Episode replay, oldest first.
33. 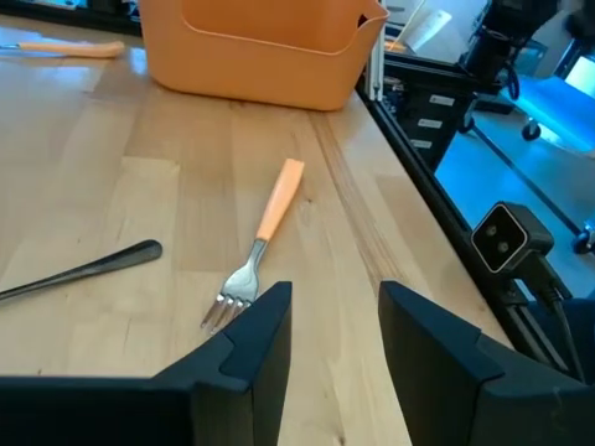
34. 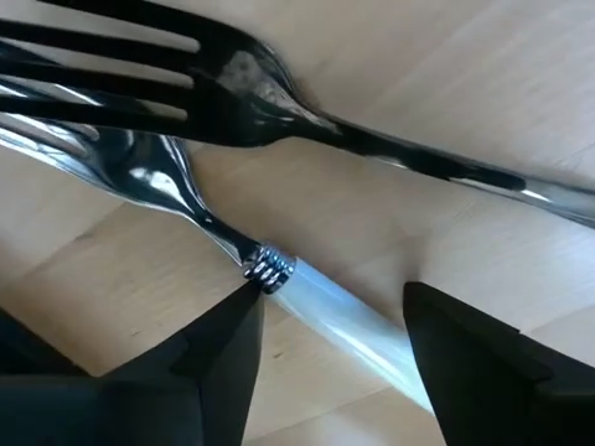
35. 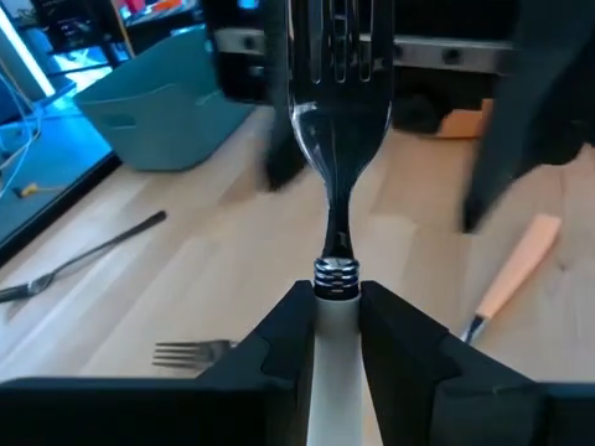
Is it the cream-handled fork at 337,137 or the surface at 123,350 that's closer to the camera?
The cream-handled fork at 337,137 is nearer the lens.
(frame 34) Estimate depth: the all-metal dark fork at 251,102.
Maybe 8.2 centimeters.
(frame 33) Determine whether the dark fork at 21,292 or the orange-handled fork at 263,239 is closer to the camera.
The dark fork is closest.
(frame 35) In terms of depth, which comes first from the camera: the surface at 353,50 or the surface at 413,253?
The surface at 353,50, it seems.
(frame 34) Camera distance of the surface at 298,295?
I'd estimate 10.5 centimeters.
